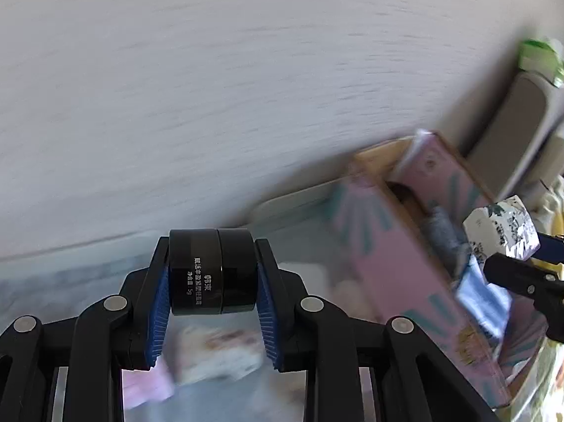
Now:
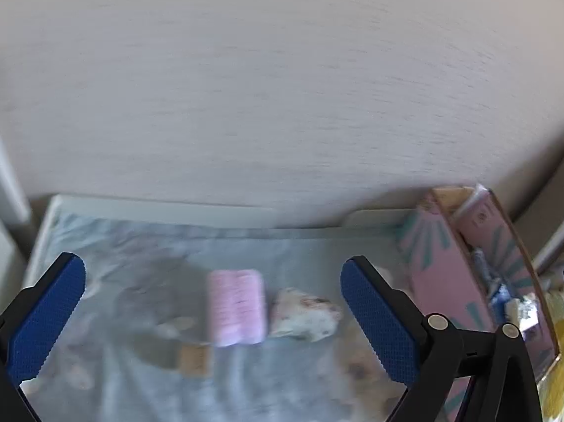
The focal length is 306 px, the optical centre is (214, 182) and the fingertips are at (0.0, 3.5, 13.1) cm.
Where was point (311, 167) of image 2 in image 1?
[174, 177]
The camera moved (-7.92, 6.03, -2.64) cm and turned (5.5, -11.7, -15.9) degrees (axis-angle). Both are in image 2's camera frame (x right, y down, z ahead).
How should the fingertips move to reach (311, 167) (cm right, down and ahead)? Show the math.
Match in image 1: (174, 177)
Lens distortion: small
Without the rotation = (174, 177) rotated by (-5.5, 11.7, 15.9) degrees = (235, 204)
Shift in x = 235 - 311 = -76 px
Pixels from centre = 235 - 214 = 21 px
Depth = (focal length × move right - pixels from centre × move ahead) / shift = (306 × (-7.92) - 21 × (-2.64)) / (-76) = (-2423.52 - (-55.44)) / (-76) = -2368.08 / (-76) = 31.2 cm
Right of the camera ≈ 10.3 cm
Down from the camera ≈ -1.5 cm
From the fingertips = (right, down, depth) - fingertips = (10.3, -1.5, 31.2) - (0.0, 3.5, 13.1) = (10.3, -5.0, 18.1) cm
Between the fingers? no
